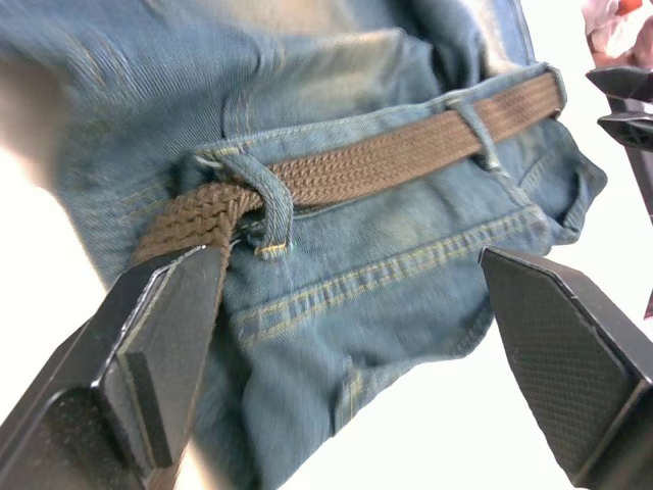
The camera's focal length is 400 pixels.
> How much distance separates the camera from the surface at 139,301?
Depth: 63 mm.
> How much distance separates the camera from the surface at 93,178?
Depth: 112 mm.
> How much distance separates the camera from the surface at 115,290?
Depth: 65 mm.
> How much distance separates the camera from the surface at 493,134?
Depth: 218 mm.
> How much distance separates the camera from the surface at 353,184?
Depth: 155 mm.
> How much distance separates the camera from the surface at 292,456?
Depth: 118 mm.
